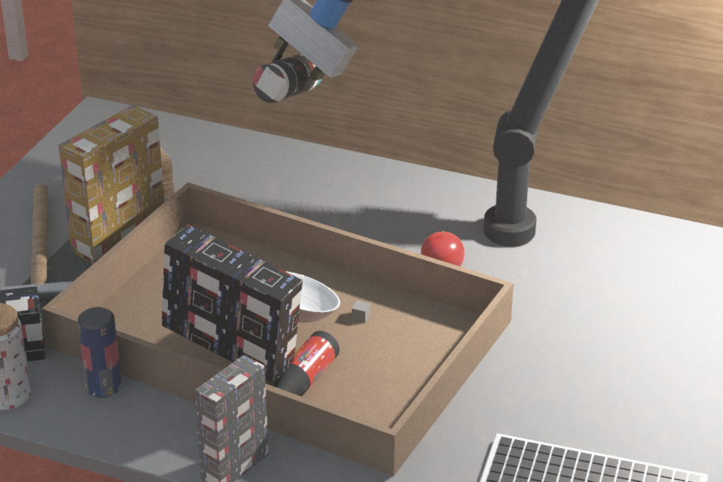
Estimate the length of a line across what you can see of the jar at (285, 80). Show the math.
True size: about 6.1 cm
Endpoints: (279, 59), (291, 96)
Apparent size = sqrt((291 - 279)^2 + (96 - 59)^2) = 39 px
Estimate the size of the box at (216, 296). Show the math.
True size: about 21.2 cm
Endpoints: (164, 271), (296, 335)
Apparent size = sqrt((296 - 164)^2 + (335 - 271)^2) = 147 px
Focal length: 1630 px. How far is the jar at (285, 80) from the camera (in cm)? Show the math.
Distance = focal length * true size / apparent size = 1630 * 6.1 / 39 = 254.9 cm
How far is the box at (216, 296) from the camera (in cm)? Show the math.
Distance = focal length * true size / apparent size = 1630 * 21.2 / 147 = 235.1 cm
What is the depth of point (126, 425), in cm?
236.5
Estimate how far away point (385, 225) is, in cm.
278.7
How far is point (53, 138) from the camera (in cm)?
301.5
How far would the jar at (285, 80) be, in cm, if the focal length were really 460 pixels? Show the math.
Distance = focal length * true size / apparent size = 460 * 6.1 / 39 = 71.9 cm
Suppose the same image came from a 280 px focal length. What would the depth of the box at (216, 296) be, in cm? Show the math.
Distance = focal length * true size / apparent size = 280 * 21.2 / 147 = 40.4 cm
